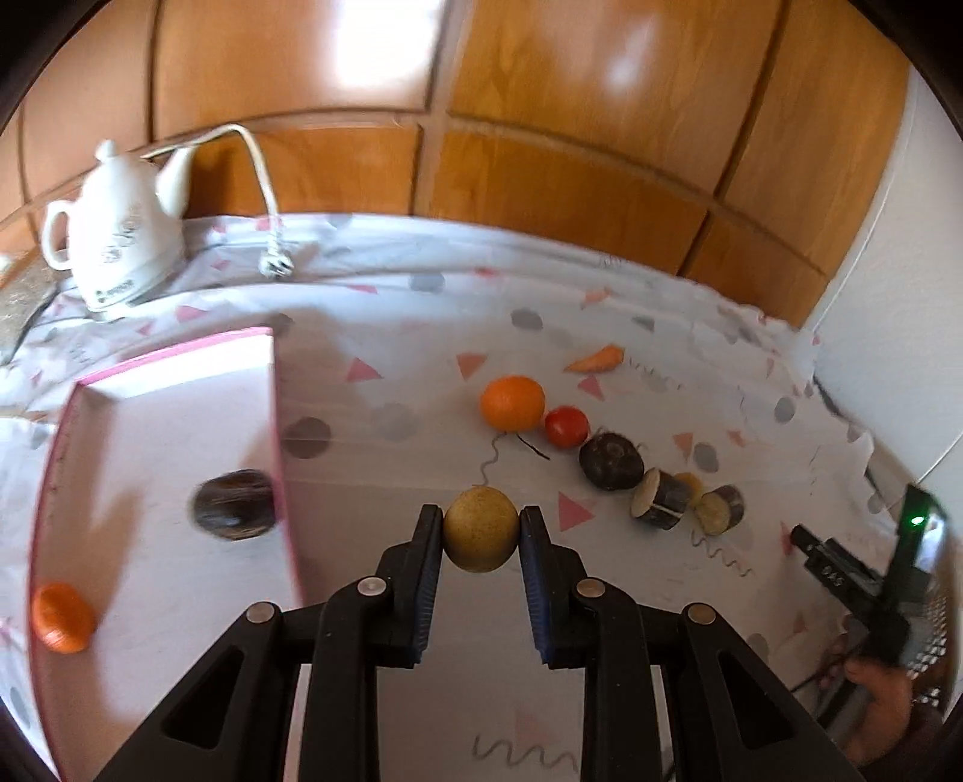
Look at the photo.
1. between the yellow fruit at (482, 529) and the cloth which is further from camera
cloth
2. What's the distance to the dark fruit at (232, 504) from the camera position in inches? No need to be exact. Number only.
5
3. Roughly how far is the carrot at (596, 360) from the cloth at (422, 385) in the actual scene in inches? No need to be exact. Number only.
6
4. Does the tomato measure less than 0.55in from side to side? (yes/no)
No
